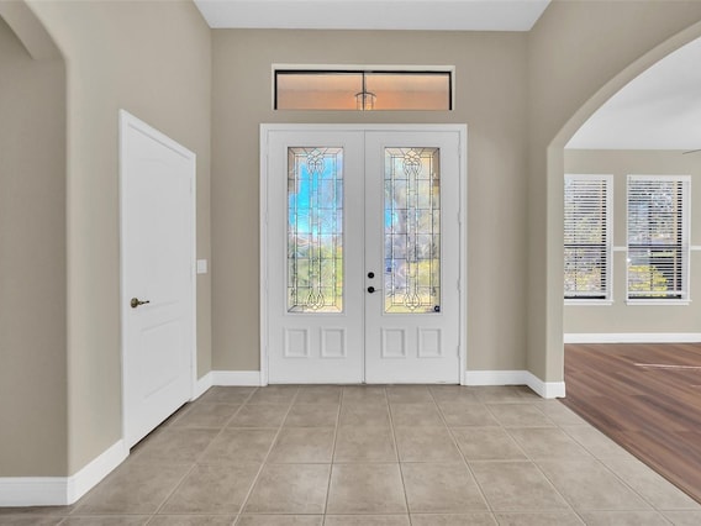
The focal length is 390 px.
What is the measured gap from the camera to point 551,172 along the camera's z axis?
11.1 ft

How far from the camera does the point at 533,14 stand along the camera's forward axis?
3486 mm

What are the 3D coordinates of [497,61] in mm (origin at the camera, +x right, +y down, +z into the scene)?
(1443, -1969, 3752)

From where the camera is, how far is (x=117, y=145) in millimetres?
2439

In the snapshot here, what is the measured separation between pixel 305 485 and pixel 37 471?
1.37 m

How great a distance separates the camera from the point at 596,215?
578 centimetres

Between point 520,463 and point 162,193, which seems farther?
point 162,193

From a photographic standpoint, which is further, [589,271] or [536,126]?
[589,271]

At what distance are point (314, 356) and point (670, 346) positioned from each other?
17.3 ft

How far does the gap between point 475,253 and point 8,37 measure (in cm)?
357

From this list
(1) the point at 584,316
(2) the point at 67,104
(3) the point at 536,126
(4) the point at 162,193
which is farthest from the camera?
(1) the point at 584,316

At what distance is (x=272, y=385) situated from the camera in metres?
3.86

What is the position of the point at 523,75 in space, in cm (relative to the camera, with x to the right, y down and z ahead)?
(170, -183, 375)

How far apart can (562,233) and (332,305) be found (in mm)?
2216

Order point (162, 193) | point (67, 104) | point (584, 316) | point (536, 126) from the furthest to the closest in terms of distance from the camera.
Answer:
point (584, 316) > point (536, 126) > point (162, 193) > point (67, 104)

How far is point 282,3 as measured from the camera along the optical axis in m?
3.44

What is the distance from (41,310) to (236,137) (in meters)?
2.36

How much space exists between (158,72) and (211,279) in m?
1.82

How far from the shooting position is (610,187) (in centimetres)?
571

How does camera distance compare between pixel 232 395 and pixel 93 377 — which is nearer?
pixel 93 377

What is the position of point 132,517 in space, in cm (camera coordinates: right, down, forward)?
(-107, 125, 197)

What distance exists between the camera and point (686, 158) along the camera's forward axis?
5.71 metres

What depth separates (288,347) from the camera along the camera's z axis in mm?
3875
